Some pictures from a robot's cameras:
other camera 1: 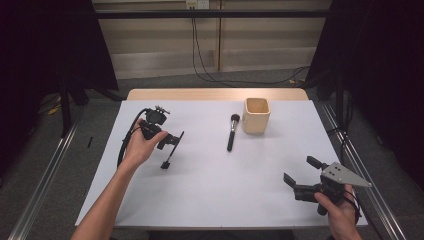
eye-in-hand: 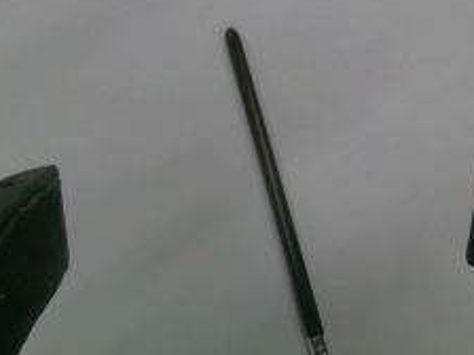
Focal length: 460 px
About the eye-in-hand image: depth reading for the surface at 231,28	0.177m
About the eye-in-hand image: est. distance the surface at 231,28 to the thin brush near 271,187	0.064m
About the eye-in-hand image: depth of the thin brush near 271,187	0.166m
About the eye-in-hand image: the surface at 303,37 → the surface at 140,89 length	0.067m
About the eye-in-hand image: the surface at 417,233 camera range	0.167m
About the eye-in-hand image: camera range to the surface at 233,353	0.154m
